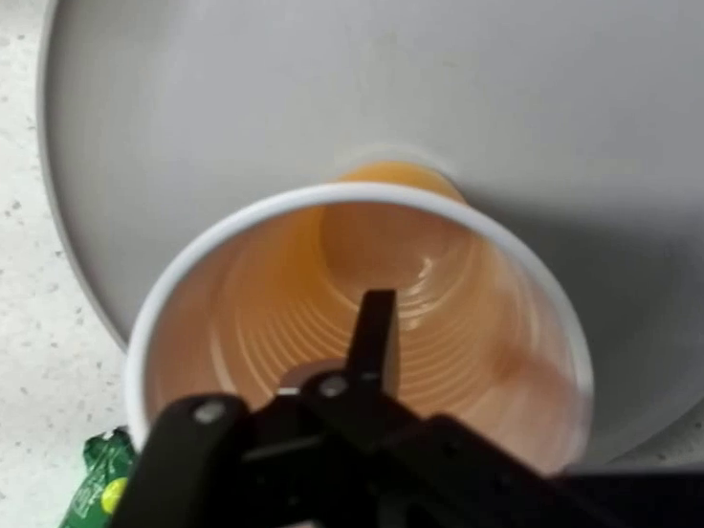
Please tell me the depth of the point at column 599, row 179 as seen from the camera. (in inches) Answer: Roughly 9.5in
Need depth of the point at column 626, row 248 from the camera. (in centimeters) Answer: Roughly 24.9cm
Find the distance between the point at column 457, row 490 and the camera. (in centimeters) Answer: Roughly 8.4cm
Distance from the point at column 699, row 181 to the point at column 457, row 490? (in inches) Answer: Roughly 7.9in
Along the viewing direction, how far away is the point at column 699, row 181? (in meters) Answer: Roughly 0.238m
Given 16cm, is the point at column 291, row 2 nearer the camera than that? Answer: No
